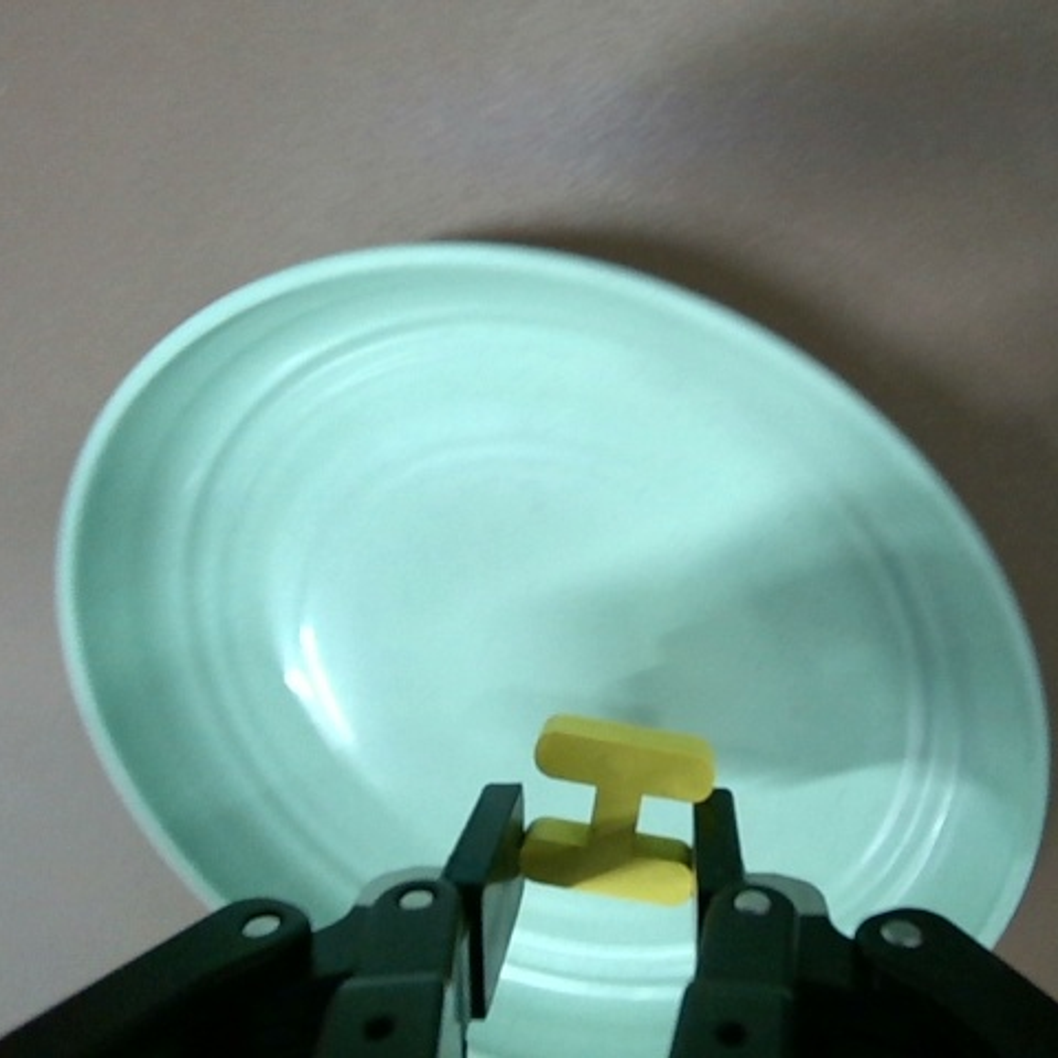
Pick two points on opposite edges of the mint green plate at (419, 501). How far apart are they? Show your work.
Real size ≈ 18.6 cm
Edge pixels: (59, 572), (1011, 600)
Apparent size = √((1011 - 59)² + (600 - 572)²) = 952 px
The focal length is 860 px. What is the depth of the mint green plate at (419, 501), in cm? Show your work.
Depth = focal length × real size / apparent size = 860 × 18.6 / 952 = 16.8 cm
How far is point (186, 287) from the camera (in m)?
0.168
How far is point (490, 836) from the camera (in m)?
0.140
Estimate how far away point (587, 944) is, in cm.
22.4
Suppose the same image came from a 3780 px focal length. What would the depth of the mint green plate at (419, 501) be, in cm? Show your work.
Depth = focal length × real size / apparent size = 3780 × 18.6 / 952 = 73.9 cm
